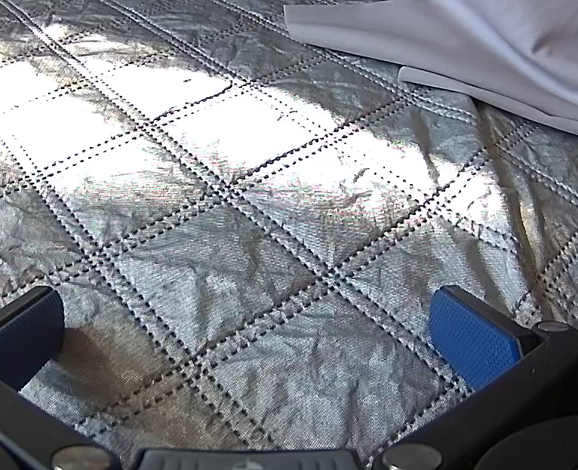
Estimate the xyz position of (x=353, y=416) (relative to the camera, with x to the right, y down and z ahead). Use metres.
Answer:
(0.016, 0.044, 0.120)

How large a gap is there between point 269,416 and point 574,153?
0.166m

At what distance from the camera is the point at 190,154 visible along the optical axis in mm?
179

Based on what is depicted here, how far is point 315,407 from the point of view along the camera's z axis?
0.398 ft

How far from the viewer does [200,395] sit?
0.121m

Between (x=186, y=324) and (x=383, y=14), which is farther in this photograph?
(x=383, y=14)

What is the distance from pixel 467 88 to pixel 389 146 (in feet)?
0.195

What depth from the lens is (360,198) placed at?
0.170m

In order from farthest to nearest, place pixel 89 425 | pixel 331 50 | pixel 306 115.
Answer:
pixel 331 50 → pixel 306 115 → pixel 89 425

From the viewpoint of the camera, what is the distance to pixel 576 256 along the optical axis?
0.522 feet

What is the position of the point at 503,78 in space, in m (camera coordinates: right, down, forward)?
(0.100, -0.069, 0.217)

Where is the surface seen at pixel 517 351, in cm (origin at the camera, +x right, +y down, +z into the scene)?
(4.6, 2.4, 9.6)

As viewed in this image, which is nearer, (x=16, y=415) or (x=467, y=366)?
(x=16, y=415)

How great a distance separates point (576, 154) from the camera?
7.74 inches

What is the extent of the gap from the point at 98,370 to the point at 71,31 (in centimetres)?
19.3

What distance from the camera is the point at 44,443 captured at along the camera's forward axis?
0.201ft

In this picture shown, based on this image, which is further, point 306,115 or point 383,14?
point 383,14

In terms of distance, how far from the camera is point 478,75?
0.713ft

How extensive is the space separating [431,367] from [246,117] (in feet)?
0.384

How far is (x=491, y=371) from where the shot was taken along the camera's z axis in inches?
4.15

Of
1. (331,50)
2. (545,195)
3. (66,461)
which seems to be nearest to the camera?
(66,461)

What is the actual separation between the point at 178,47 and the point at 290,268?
13.6 centimetres

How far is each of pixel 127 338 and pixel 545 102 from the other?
197mm
